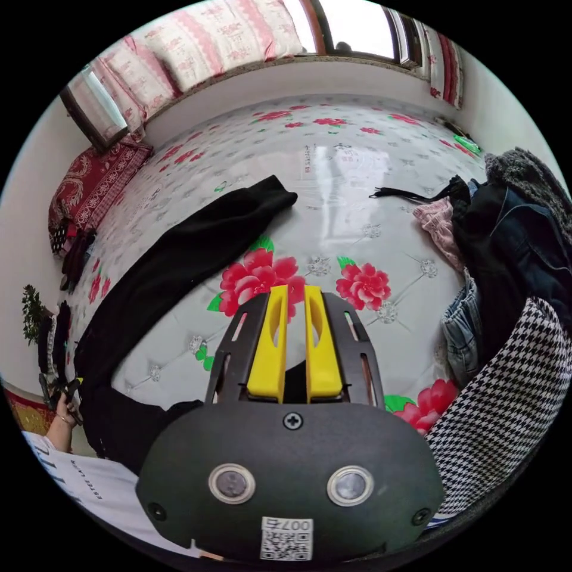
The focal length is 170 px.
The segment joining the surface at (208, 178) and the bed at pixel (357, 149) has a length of 510 millimetres.
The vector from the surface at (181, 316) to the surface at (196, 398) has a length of 156 millimetres.
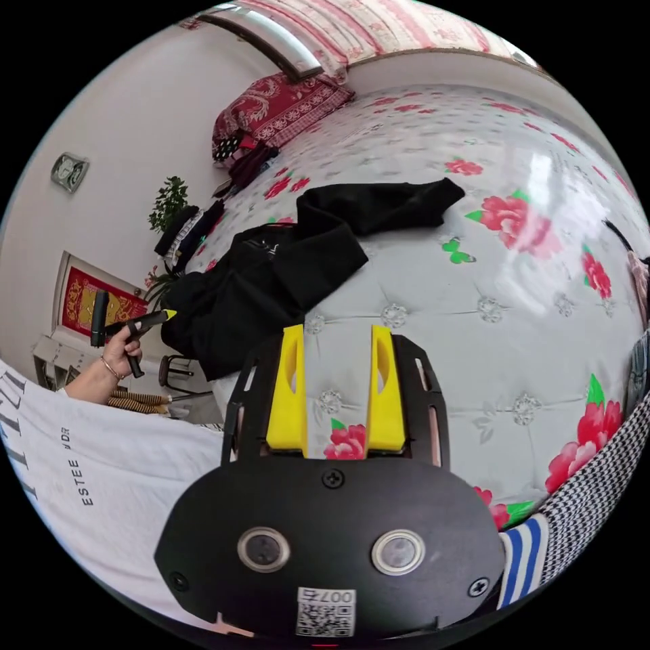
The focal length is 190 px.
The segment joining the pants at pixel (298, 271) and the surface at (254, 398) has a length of 269 millimetres.
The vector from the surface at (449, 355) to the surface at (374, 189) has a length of 301 millimetres.
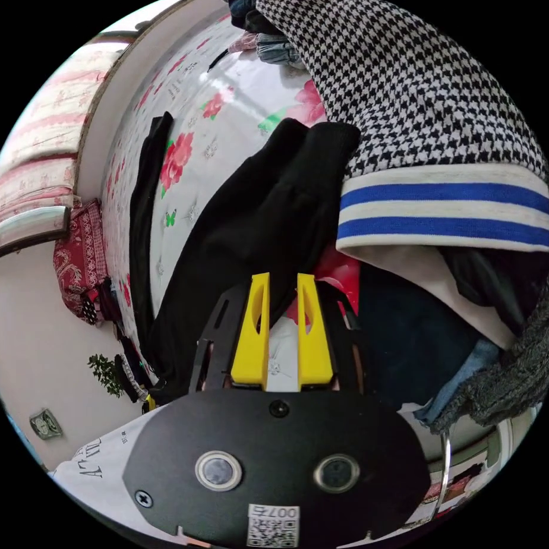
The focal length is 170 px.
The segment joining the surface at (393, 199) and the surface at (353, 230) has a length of 40 millimetres.
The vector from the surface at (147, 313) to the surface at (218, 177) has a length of 519 millimetres.
